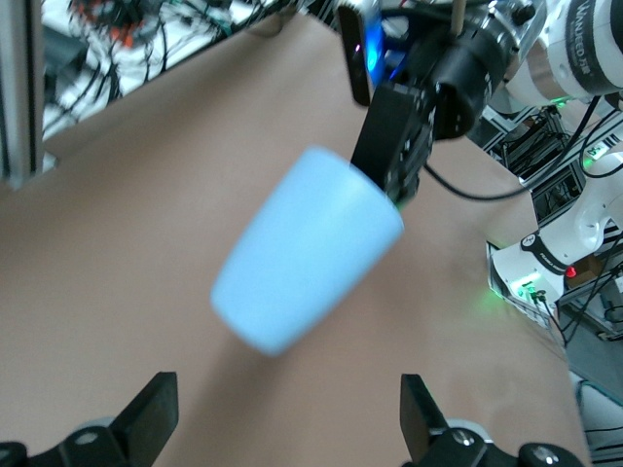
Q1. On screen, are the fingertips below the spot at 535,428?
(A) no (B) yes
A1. (A)

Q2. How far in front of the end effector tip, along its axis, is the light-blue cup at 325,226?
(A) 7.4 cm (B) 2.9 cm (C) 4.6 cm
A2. (A)

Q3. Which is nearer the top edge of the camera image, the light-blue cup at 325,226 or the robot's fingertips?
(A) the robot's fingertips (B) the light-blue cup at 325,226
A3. (B)

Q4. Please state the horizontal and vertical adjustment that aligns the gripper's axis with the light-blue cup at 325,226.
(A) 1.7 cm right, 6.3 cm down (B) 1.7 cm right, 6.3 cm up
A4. (B)

